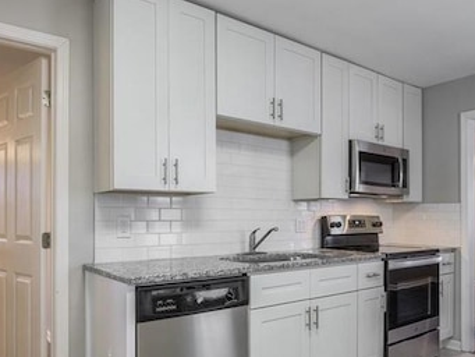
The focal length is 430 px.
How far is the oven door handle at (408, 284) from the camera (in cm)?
332.0
